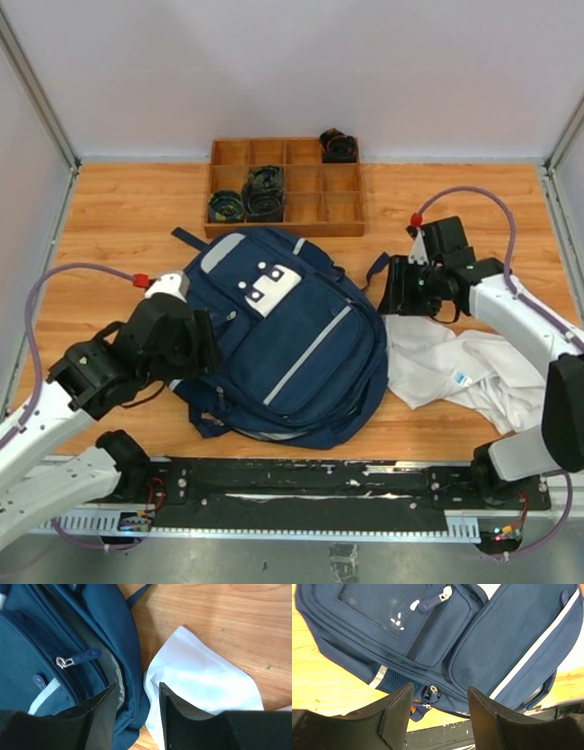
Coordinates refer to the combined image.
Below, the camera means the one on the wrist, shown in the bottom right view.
the bag at (484, 646) left/right of gripper: Right.
forward gap from the fingertips along the approach axis to the bag at (484, 646): 7.8 centimetres.
